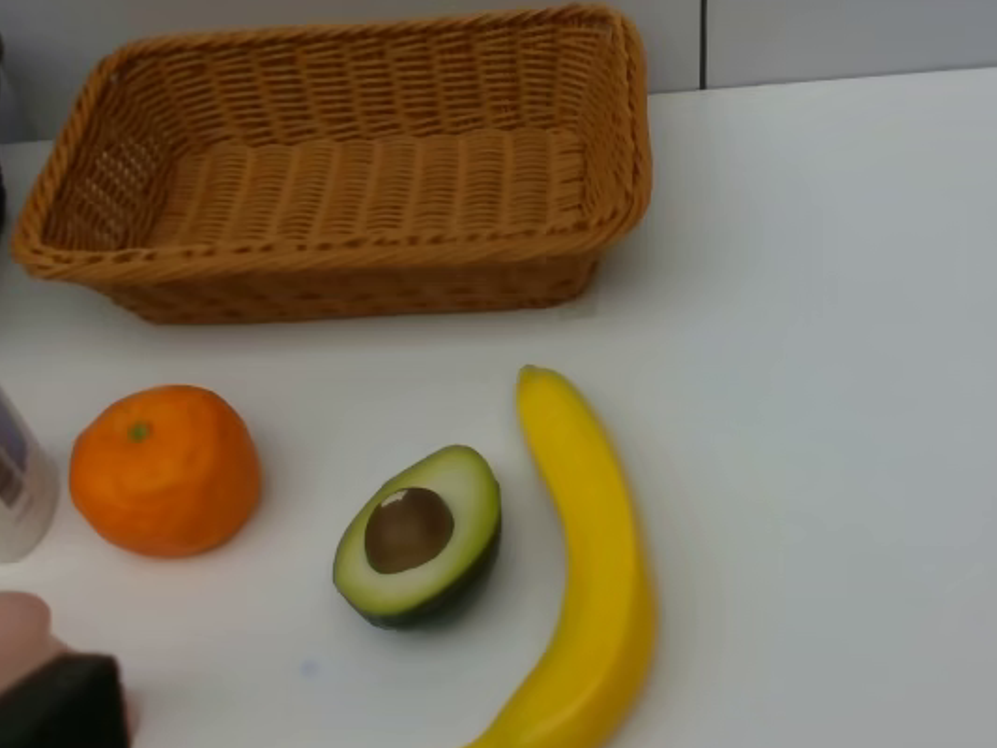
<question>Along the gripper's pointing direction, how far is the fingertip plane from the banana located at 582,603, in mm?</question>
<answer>~252 millimeters</answer>
